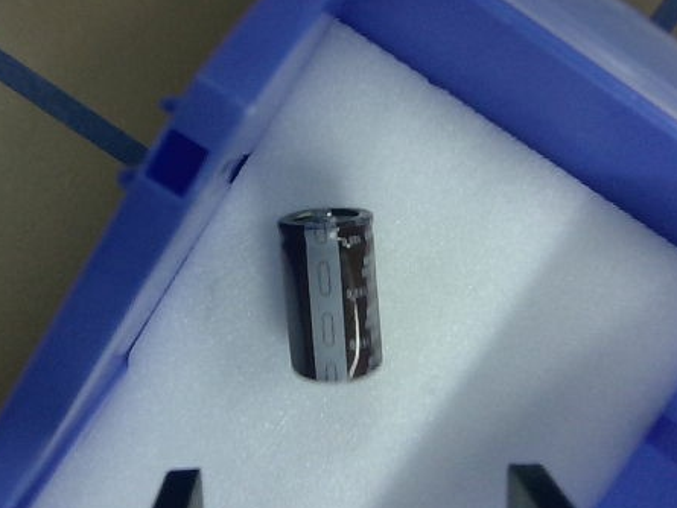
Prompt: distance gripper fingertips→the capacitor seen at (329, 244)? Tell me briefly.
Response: The distance from the fingertips to the capacitor seen at (329, 244) is 3.4 in.

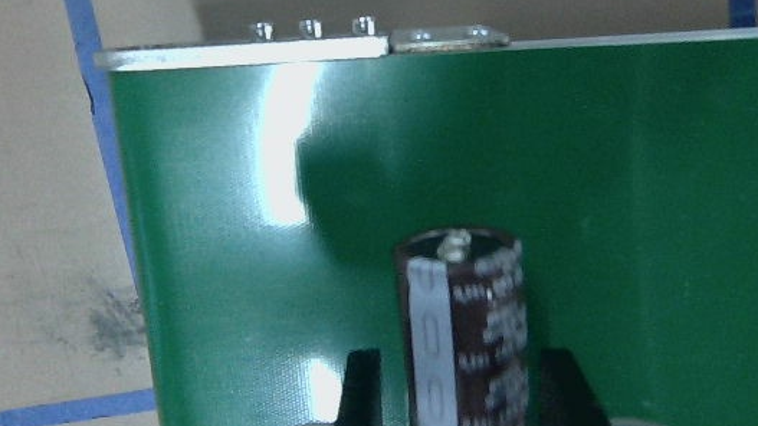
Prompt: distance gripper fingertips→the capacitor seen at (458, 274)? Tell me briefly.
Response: The distance from the fingertips to the capacitor seen at (458, 274) is 1.2 in.

